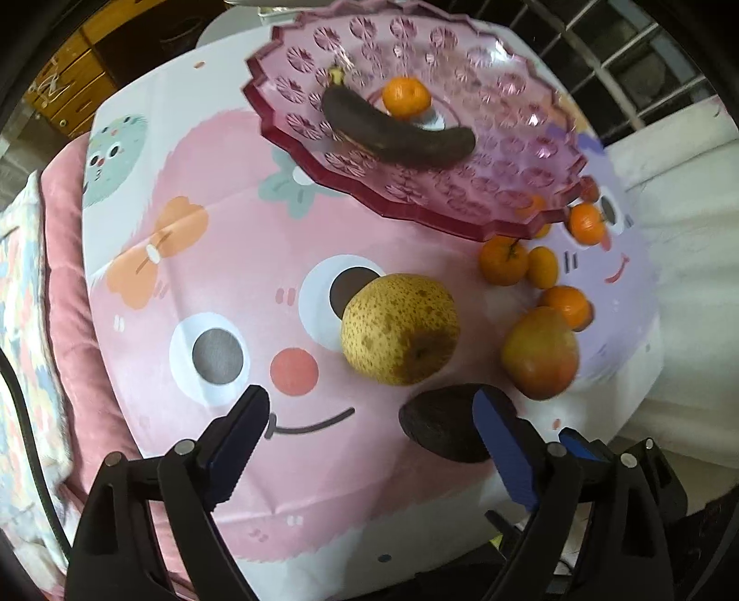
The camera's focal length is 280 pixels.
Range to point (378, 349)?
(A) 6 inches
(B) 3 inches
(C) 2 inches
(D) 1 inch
A
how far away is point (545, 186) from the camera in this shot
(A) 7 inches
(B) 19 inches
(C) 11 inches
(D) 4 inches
A
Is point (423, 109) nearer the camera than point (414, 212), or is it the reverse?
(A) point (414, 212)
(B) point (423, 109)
A
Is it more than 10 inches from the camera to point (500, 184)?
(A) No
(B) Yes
A
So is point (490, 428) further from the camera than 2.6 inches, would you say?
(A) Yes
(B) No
A
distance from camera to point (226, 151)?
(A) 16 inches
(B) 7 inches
B
